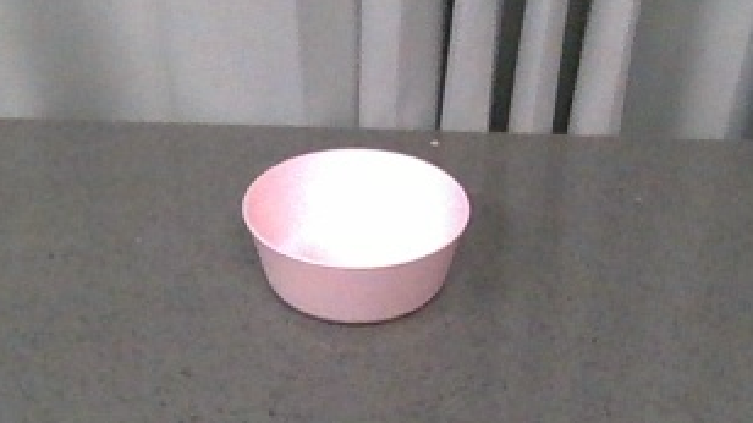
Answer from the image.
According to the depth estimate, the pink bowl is 56.4 cm from the camera.
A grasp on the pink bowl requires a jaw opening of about 11.0 cm.
